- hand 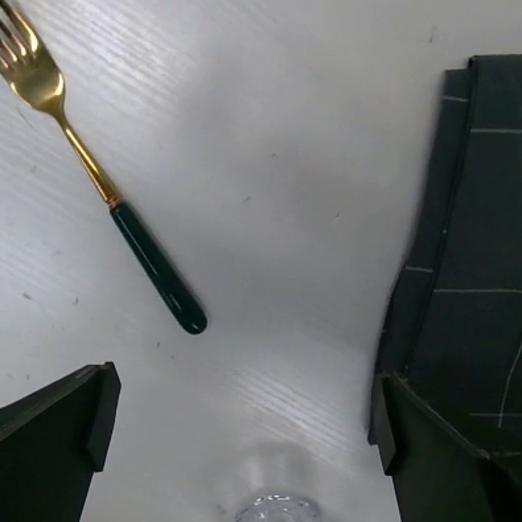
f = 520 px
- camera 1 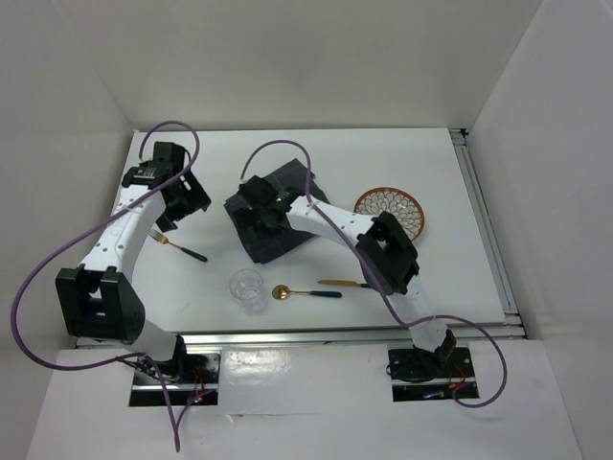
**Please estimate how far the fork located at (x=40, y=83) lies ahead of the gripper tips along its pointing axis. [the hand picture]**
6 inches.

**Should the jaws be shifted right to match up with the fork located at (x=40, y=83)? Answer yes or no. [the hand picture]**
No.

